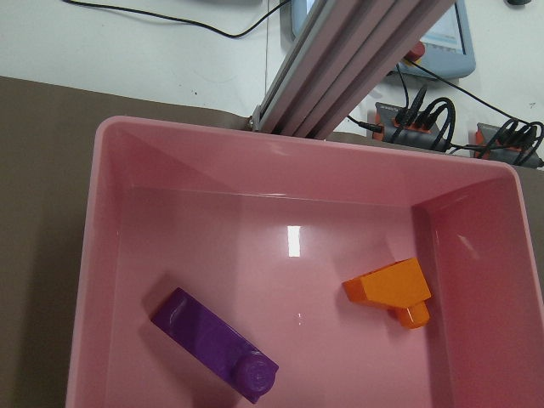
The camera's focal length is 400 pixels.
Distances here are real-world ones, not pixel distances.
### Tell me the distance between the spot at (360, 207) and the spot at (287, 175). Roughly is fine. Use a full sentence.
The actual distance between the spot at (360, 207) and the spot at (287, 175) is close to 10 centimeters.

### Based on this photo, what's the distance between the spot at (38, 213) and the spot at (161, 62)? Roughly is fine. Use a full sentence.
The straight-line distance between the spot at (38, 213) and the spot at (161, 62) is 27 centimeters.

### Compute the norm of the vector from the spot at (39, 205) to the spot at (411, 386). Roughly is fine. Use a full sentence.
In the real scene, the spot at (39, 205) and the spot at (411, 386) are separated by 35 centimeters, point to point.

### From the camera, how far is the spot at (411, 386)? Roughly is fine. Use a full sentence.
The range from the camera to the spot at (411, 386) is 35 centimeters.

